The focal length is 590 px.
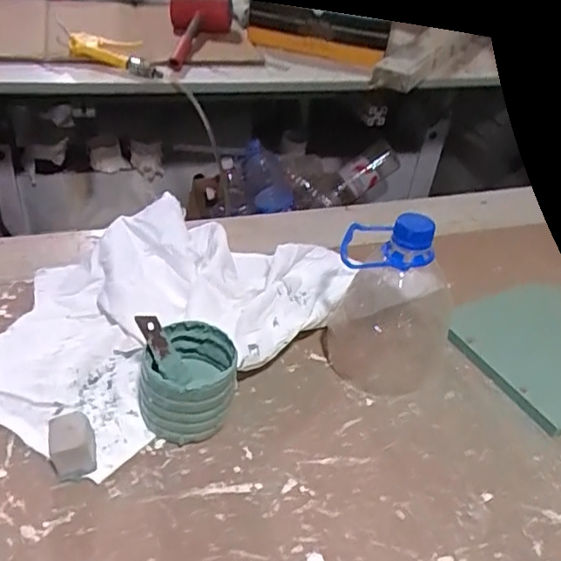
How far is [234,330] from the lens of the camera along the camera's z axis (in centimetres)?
45.8

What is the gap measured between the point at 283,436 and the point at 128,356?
0.140m

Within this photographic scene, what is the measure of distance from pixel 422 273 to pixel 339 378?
0.132 meters

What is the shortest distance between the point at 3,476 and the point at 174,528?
0.124m

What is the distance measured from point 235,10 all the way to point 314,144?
0.473 meters

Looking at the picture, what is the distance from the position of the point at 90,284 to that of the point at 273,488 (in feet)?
0.824

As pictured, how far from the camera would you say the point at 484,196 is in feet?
2.431

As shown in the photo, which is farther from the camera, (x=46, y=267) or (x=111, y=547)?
(x=46, y=267)

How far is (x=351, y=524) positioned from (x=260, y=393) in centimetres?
12.6

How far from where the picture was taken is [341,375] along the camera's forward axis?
0.501 metres

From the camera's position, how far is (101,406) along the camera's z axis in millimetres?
445

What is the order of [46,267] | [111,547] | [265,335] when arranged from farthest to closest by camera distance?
[46,267]
[265,335]
[111,547]

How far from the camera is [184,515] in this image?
38.6 cm

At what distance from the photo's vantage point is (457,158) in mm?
1850

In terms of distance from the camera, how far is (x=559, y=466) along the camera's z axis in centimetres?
44.1

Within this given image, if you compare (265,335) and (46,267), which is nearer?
(265,335)

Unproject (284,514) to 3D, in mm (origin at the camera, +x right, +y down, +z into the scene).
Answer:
(3, 156, 392)

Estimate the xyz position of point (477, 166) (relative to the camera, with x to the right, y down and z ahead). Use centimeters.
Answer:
(62.1, -35.8, 185.1)

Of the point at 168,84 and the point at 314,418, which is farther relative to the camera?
the point at 168,84

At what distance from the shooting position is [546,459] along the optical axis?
1.458 feet

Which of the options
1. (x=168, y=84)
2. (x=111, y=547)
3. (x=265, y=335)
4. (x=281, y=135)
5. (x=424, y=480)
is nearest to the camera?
(x=111, y=547)

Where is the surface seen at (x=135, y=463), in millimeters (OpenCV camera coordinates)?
(-101, 128, 411)

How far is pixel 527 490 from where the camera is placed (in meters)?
0.421
